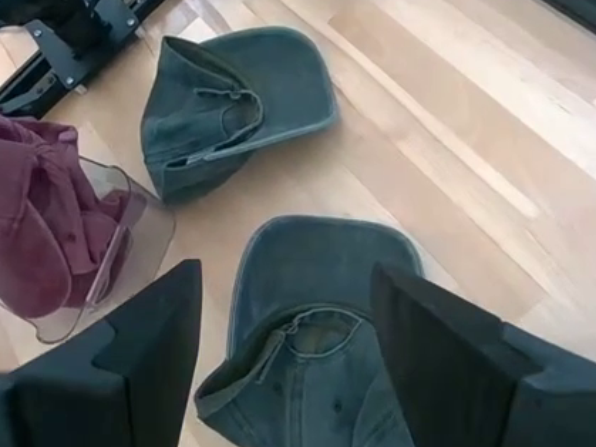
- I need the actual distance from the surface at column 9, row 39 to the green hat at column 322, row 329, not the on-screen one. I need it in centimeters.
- Around 62.7 cm
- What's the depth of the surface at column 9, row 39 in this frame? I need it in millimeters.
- Around 636 mm
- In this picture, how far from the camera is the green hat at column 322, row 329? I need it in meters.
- Around 0.411 m
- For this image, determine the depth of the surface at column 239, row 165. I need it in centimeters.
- Around 47.9 cm
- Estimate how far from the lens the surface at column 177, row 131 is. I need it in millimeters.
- Around 501 mm
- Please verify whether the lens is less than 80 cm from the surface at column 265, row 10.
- Yes
